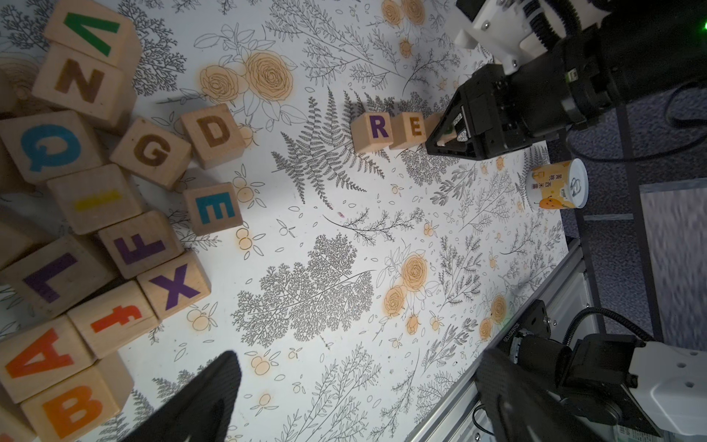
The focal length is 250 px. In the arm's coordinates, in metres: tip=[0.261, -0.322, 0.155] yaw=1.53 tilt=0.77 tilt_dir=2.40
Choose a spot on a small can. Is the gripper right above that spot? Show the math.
Small can: pixel (556, 183)
Going straight down, the gripper lands at: (271, 297)
Gap right in the image ≈ 0.422 m
Gap up in the image ≈ 0.130 m
Image right, in the arm's axes = (cos(yaw), sin(yaw)) = (cos(1.53), sin(1.53)) = (0.041, 0.999)
Image up, in the arm's axes = (-sin(yaw), cos(yaw)) = (-0.999, 0.041)
Move = gap right × image right + gap up × image up = 0.422 × (0.041, 0.999) + 0.130 × (-0.999, 0.041) = (-0.113, 0.427) m
New position = tip + move = (0.261, -0.322) + (-0.113, 0.427) = (0.148, 0.105) m
Distance to move = √((-0.113)² + 0.427²) = 0.442 m
Lined up (within 0.02 m)? 0.442 ≥ 0.02, so no
